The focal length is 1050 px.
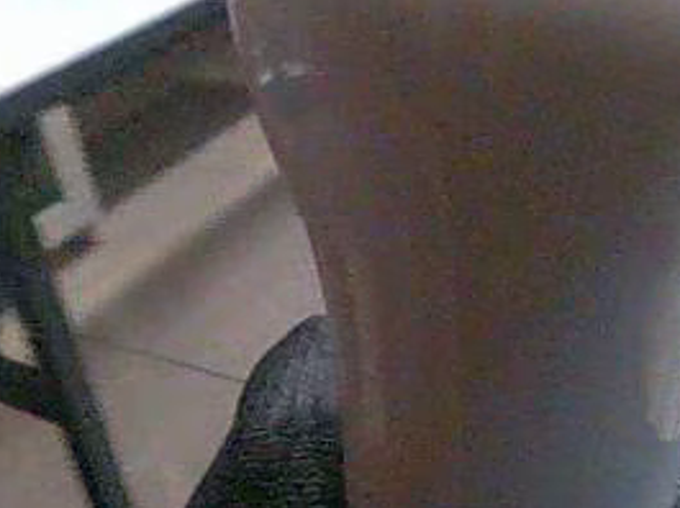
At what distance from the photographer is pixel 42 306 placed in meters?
0.634

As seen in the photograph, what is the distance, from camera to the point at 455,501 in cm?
5.5

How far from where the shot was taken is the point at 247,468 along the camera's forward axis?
0.227 feet

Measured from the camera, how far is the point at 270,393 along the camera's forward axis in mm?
75

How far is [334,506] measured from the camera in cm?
6.6

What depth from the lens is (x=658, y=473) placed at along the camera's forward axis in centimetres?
5.6
